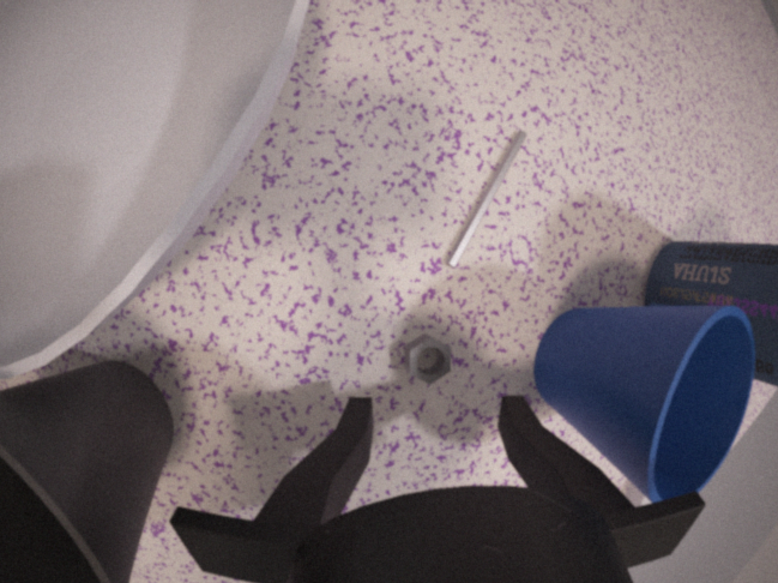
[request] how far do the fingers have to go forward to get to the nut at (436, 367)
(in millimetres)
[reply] 21
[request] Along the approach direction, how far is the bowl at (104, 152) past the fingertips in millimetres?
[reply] 8
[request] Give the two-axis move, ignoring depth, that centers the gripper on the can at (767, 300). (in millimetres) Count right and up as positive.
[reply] [135, 48]
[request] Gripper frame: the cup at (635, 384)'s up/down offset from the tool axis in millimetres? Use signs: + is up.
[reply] 25
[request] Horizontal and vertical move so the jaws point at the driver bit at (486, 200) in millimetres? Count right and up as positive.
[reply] [20, 69]
